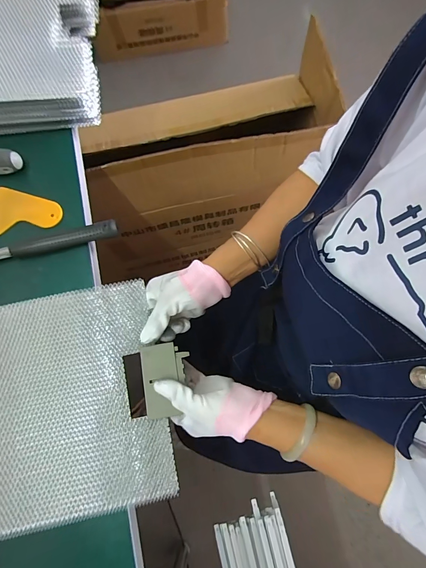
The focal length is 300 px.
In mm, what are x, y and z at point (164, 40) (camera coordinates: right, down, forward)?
(-199, -1019, 1383)

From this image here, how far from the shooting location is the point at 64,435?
337mm

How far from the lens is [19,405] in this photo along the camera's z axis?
0.348 meters

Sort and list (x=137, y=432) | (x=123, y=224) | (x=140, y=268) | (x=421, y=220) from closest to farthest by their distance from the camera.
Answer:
(x=421, y=220)
(x=137, y=432)
(x=123, y=224)
(x=140, y=268)

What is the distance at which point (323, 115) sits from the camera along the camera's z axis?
60.0cm

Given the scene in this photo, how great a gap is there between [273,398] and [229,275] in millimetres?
154

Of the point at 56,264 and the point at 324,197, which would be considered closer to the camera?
the point at 324,197

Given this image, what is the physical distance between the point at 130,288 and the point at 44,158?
230 mm

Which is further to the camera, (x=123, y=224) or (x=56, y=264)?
(x=123, y=224)

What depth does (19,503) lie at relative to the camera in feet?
1.035

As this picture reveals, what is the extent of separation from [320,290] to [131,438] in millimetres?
265

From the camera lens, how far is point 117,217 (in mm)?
610

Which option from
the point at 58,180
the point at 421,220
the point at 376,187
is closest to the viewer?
the point at 421,220

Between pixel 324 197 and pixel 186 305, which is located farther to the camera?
pixel 186 305

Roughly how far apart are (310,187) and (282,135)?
7.79 inches

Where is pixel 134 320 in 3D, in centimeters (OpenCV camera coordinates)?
(-9.6, 4.6, 37.5)

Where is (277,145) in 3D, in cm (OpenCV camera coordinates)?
(11.2, -23.1, 52.5)

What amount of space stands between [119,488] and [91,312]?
0.202 m

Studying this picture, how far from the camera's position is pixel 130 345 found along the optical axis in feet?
1.202

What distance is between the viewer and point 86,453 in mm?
330

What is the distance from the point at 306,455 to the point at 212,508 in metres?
0.959

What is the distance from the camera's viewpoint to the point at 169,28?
1.349 m

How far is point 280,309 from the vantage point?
1.320ft
